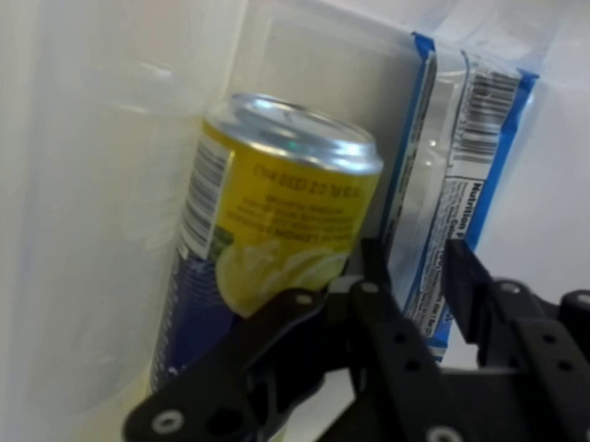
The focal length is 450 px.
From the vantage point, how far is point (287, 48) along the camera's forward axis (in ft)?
0.548

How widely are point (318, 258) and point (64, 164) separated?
108 millimetres

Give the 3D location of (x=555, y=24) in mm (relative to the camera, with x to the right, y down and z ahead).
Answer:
(102, -77, 170)

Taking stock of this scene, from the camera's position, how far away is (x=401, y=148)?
0.572ft

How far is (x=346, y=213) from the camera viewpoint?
0.439ft

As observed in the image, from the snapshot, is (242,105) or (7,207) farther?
(7,207)

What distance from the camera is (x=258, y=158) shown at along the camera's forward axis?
123 millimetres

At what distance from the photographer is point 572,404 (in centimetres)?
7.2

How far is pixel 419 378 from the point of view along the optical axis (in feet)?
0.270

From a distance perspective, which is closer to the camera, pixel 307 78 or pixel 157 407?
pixel 157 407

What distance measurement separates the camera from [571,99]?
181 mm

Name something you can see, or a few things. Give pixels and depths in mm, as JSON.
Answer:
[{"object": "chocolate bar", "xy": [479, 147], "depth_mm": 167}]

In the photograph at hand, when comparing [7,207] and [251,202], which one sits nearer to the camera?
[251,202]

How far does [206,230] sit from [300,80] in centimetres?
7.2

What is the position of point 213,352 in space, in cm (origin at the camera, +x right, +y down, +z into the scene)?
(-1.8, 2.9, 10.1)

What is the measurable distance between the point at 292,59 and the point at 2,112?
10.6 centimetres

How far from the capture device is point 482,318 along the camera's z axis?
129 millimetres
